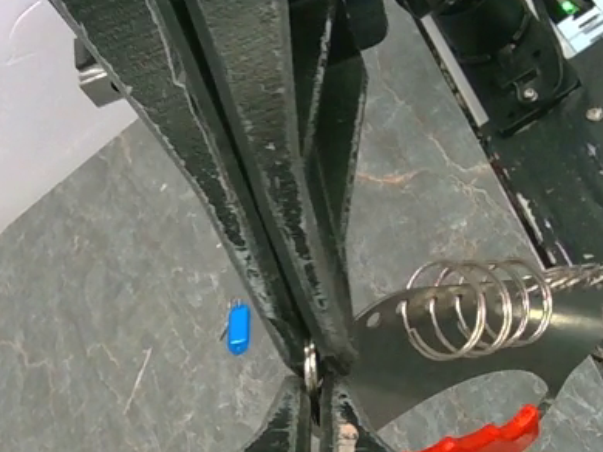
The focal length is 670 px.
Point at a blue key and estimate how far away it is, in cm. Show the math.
Pixel: (240, 335)
Opposite edges: (238, 301), (238, 355)
Size in the image = 355 - 301 = 54 px
Physical size ≈ 5.1 cm
Distance from the camera = focal length · physical size / size in the image = 670 · 5.1 / 54 = 63.3 cm
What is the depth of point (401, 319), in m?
0.151
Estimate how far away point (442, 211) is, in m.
0.527
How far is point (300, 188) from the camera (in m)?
0.119
